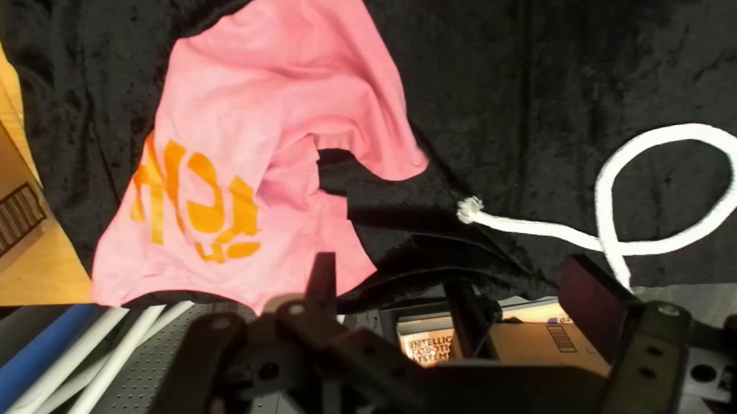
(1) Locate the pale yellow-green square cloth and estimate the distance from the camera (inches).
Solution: I'd need a view that shows the pale yellow-green square cloth, and this one doesn't.
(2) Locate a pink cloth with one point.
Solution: column 276, row 91
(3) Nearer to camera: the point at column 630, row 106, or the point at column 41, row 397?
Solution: The point at column 630, row 106, by the look of it.
